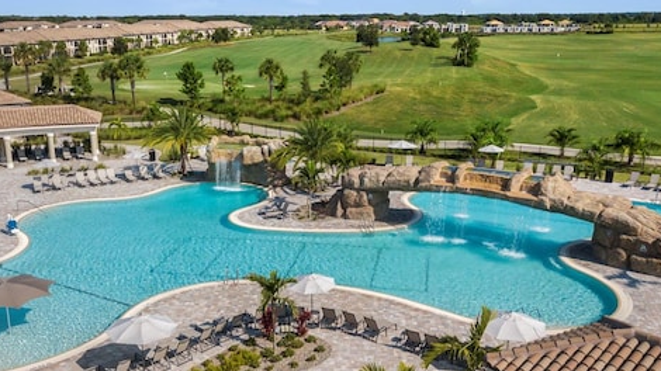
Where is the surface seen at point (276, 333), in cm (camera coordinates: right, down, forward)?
(-179, 488, 2024)

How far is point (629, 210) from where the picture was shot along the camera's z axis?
27084 mm

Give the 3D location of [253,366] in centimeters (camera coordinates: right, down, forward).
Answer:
(-226, 531, 1804)

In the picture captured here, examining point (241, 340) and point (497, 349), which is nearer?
point (497, 349)

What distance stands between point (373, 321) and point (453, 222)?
14.3 metres

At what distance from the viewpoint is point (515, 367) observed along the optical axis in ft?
39.4

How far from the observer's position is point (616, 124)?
64426 millimetres

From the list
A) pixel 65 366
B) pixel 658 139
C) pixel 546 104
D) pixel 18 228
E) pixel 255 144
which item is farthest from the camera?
pixel 546 104

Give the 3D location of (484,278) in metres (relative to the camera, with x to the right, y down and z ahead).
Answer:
(6.35, 3.87, 25.80)

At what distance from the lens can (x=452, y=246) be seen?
2942 centimetres

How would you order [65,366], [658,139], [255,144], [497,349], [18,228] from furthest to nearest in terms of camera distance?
[658,139]
[255,144]
[18,228]
[65,366]
[497,349]

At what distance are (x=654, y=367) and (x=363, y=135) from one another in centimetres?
4947

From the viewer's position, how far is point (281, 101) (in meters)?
72.6

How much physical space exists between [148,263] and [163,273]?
5.04 feet

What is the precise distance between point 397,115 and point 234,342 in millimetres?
52539

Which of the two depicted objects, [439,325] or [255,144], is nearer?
[439,325]

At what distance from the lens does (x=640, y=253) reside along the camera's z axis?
2597 centimetres

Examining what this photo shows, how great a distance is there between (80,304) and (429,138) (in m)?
32.5

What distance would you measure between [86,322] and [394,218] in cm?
1714

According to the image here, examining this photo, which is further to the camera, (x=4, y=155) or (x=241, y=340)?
(x=4, y=155)

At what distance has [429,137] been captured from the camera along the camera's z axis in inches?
1934

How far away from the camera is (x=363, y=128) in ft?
213

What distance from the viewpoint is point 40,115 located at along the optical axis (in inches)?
1745
